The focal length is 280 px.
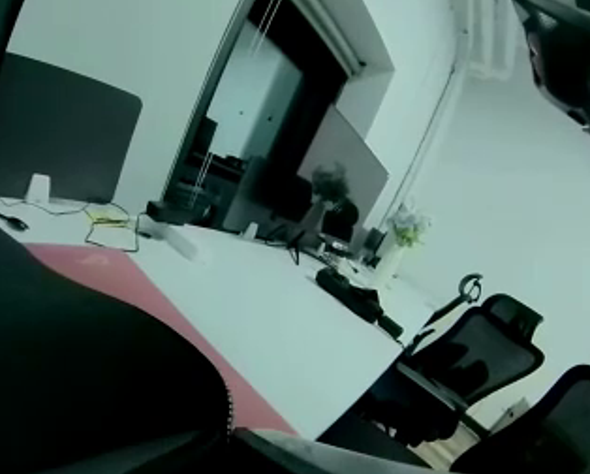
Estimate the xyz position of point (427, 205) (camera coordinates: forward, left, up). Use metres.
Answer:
(2.682, -1.226, 0.307)

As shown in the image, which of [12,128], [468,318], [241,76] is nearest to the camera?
[12,128]

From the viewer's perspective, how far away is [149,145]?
0.783 meters

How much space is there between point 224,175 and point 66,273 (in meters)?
1.013

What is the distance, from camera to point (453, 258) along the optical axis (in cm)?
252.9

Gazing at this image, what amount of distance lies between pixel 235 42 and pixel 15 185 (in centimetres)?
90.9

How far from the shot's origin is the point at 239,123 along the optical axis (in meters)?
1.206

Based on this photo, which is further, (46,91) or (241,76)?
(241,76)

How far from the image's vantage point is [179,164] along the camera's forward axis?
92.9 centimetres

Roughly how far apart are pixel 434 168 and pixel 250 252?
8.070ft

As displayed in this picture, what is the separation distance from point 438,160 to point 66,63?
2.853 metres

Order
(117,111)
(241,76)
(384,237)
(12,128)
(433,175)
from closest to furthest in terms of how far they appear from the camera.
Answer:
1. (12,128)
2. (117,111)
3. (241,76)
4. (384,237)
5. (433,175)

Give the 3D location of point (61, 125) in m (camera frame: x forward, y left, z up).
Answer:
(0.398, 0.401, 0.226)

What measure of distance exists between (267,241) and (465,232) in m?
2.178

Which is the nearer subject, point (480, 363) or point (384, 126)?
point (480, 363)

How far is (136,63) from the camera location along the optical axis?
64.9cm

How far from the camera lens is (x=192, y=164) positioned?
106.3cm

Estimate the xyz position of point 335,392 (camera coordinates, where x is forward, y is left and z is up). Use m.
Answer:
(0.340, -0.060, -0.197)

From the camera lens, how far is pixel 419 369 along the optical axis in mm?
1421

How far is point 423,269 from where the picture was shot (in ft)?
8.632

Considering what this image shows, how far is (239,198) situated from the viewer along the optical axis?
2.835ft

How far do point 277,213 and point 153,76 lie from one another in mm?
535

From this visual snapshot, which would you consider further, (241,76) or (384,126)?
(384,126)
